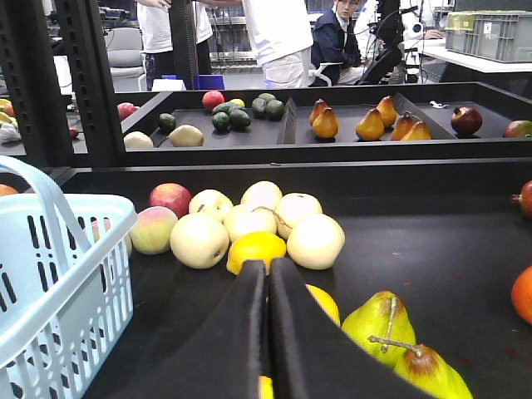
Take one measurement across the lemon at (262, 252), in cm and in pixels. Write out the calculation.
Actual size ≈ 8.1 cm
Endpoints: (229, 252), (285, 252)
Size in the image = 285 - 229 = 56 px
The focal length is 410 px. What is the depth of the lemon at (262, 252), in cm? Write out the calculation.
Distance = focal length * actual size / size in the image = 410 * 8.1 / 56 = 59.3 cm
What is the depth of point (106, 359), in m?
0.469
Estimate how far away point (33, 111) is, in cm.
83.0
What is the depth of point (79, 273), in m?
0.363
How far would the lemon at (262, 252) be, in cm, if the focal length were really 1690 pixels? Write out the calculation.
Distance = focal length * actual size / size in the image = 1690 * 8.1 / 56 = 244.4 cm
